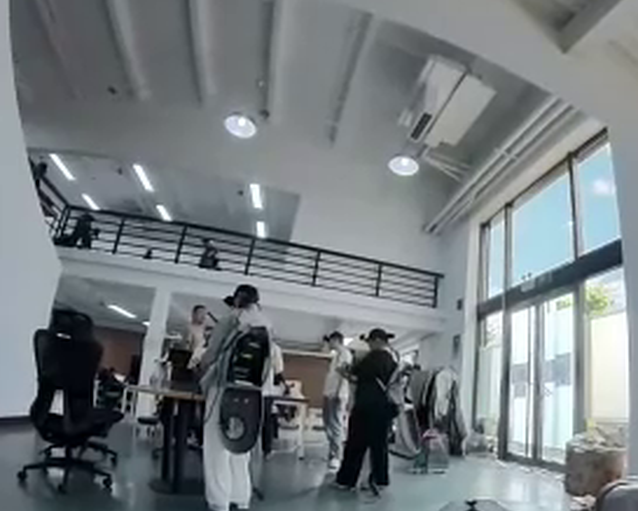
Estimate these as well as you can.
Input: Who is nearer to the camera, the point at (608,68) or the point at (447,404)?
Output: point at (608,68)
Input: Roughly how far is the point at (608,68) from the point at (447,404) in the actual scene (metres)? Roughly is fine. Leave out the unit.
Output: 5.3
Input: Please estimate how far the point at (482,24) lies from the point at (475,393). (in metres) Roughly is fine. Leave out the unit.
Output: 5.6
Input: Give me the depth of the point at (608,425). (in metres) Roughly is fine. Leave out the unit.
Output: 2.5
Input: Quick one: depth of the point at (475,393) (metres)? Roughly is fine. Leave out the unit.
Output: 5.3
Input: Let me know the depth of the point at (248,71). (in metres) Roughly is fine. Leave out the unit.
Output: 6.6
Input: Tell me how much more distant the point at (482,264) is than the point at (482,24). (in metres) Roughly is fine. Leave out the unit.
Output: 4.8
